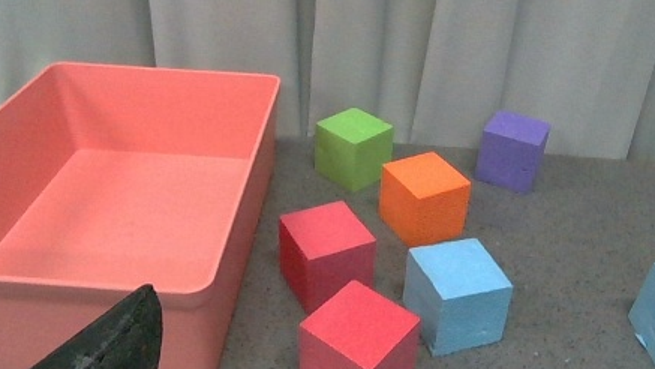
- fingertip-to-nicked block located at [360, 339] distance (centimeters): 29
